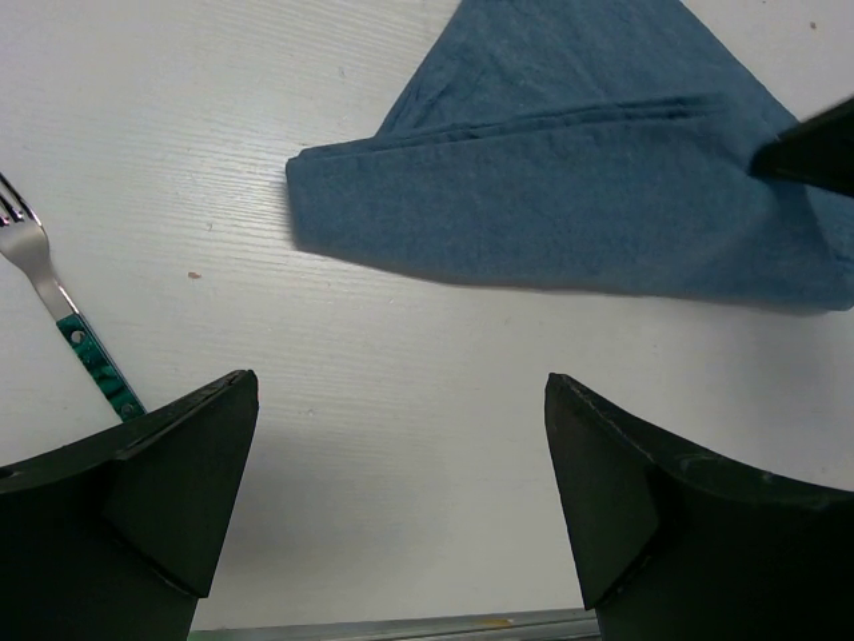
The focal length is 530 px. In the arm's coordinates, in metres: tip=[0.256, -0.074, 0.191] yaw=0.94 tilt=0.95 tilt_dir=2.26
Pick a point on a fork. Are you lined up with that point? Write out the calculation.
Fork: pixel (24, 246)
Spot straight below the gripper: (313, 359)
Offset right in the picture ≈ -0.153 m
Offset up in the picture ≈ 0.062 m
Picture right, in the arm's axes = (cos(yaw), sin(yaw)) = (cos(0.94), sin(0.94)) = (0.590, 0.808)
Picture up, in the arm's axes = (-sin(yaw), cos(yaw)) = (-0.808, 0.590)
Move = offset right * picture right + offset up * picture up = -0.153 * (0.590, 0.808) + 0.062 * (-0.808, 0.590) = (-0.140, -0.087) m
Goal = tip + move = (0.256, -0.074) + (-0.140, -0.087) = (0.116, -0.161) m
Distance to move = sqrt((-0.140)^2 + (-0.087)^2) = 0.165 m
Lined up (within 0.02 m)? 0.165 >= 0.02, so no
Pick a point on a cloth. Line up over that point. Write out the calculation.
Cloth: pixel (567, 143)
Spot straight below the gripper: (313, 359)
Offset right in the picture ≈ 0.130 m
Offset up in the picture ≈ 0.122 m
Picture right, in the arm's axes = (cos(yaw), sin(yaw)) = (cos(0.94), sin(0.94)) = (0.590, 0.808)
Picture up, in the arm's axes = (-sin(yaw), cos(yaw)) = (-0.808, 0.590)
Move = offset right * picture right + offset up * picture up = 0.130 * (0.590, 0.808) + 0.122 * (-0.808, 0.590) = (-0.022, 0.177) m
Goal = tip + move = (0.256, -0.074) + (-0.022, 0.177) = (0.234, 0.103) m
Distance to move = sqrt((-0.022)^2 + 0.177^2) = 0.178 m
Lined up already (within 0.02 m)? 0.178 >= 0.02, so no
